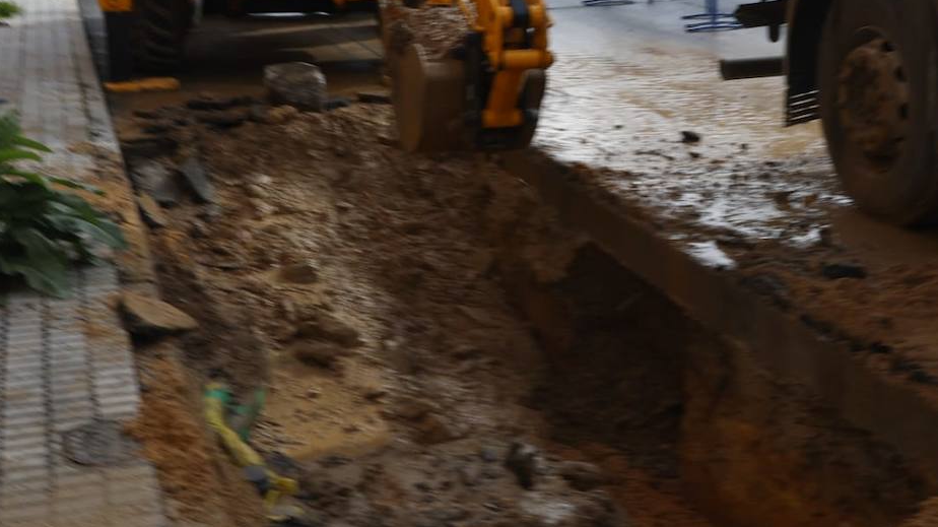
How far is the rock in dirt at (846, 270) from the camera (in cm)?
622.7
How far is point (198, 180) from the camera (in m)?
8.555
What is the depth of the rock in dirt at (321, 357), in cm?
678.9
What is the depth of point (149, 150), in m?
9.336
